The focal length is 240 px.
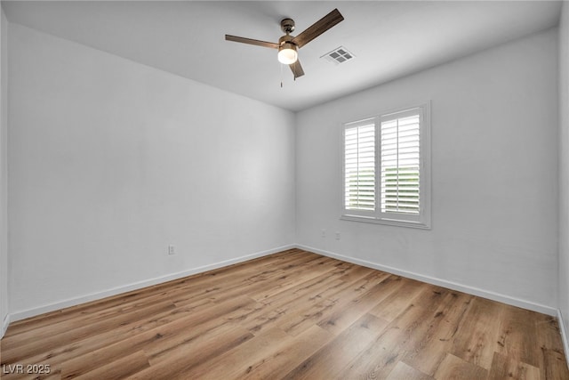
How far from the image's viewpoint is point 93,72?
104 inches

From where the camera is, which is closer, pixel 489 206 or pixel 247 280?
pixel 489 206

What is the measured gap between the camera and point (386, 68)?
306 cm

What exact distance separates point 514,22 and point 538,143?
3.78 feet

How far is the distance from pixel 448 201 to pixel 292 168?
269 cm

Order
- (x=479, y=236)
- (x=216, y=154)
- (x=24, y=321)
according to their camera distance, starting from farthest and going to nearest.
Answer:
(x=216, y=154), (x=479, y=236), (x=24, y=321)

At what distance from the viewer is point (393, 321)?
224 cm

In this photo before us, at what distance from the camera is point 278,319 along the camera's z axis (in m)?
2.30

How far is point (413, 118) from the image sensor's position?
10.6 ft

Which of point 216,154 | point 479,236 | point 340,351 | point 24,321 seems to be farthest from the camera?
point 216,154

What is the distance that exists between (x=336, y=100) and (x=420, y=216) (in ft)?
7.51

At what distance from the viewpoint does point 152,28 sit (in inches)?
91.4

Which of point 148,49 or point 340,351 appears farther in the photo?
point 148,49

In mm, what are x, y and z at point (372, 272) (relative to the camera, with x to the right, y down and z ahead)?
(1248, 1178, 3486)

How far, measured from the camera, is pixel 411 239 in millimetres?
3281

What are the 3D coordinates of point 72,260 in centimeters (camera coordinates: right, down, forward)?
(-220, 73, 254)

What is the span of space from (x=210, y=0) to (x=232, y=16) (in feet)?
0.75

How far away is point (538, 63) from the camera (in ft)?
7.84

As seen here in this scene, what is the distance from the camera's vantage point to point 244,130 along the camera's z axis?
406 cm

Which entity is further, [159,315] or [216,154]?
[216,154]

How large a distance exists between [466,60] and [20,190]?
15.7 ft

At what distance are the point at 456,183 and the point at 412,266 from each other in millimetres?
1200

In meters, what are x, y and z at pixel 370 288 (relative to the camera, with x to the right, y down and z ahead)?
(1.04, 1.19, 2.96)
